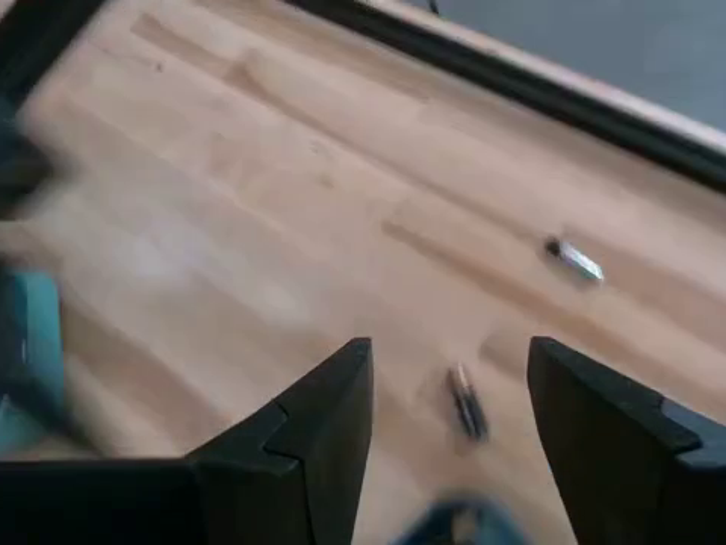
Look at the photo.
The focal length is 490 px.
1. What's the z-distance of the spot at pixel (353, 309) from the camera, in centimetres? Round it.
Around 37cm.
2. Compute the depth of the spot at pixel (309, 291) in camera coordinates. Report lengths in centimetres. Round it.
I'd estimate 38cm.
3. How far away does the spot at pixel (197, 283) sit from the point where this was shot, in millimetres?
It's roughly 411mm from the lens.
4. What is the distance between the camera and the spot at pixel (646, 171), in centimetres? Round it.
About 34cm from the camera.
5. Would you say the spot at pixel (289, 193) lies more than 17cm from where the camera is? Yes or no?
yes
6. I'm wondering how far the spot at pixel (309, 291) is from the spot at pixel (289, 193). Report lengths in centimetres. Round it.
9cm
